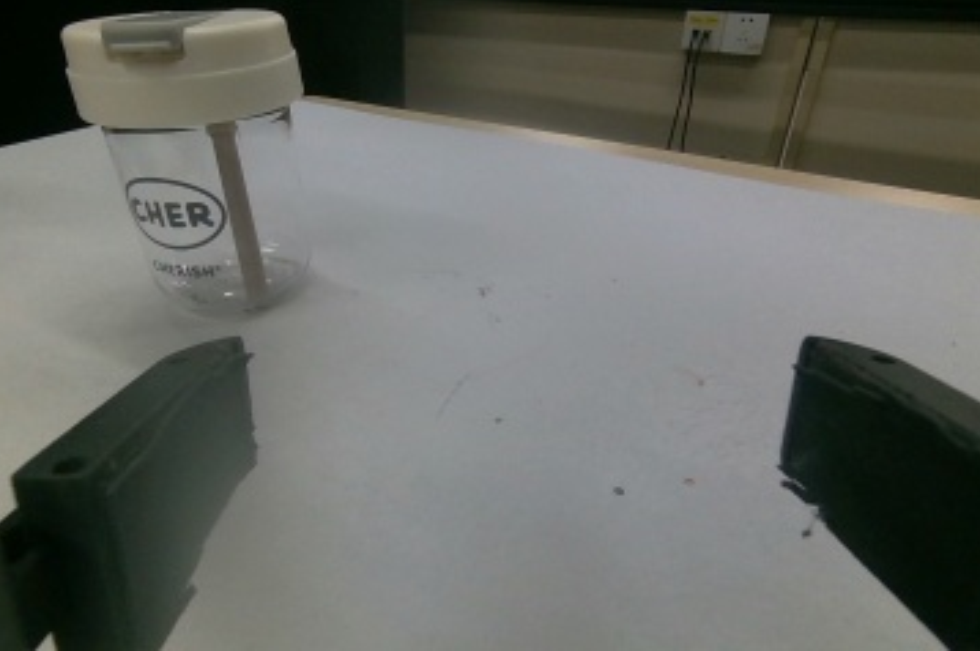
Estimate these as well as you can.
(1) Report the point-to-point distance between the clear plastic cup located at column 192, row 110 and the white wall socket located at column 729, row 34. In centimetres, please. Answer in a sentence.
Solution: The clear plastic cup located at column 192, row 110 and the white wall socket located at column 729, row 34 sit about 139.9cm from each other.
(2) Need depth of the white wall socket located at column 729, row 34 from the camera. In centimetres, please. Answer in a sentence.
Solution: Looking through the camera, the white wall socket located at column 729, row 34 is about 129.6cm away.
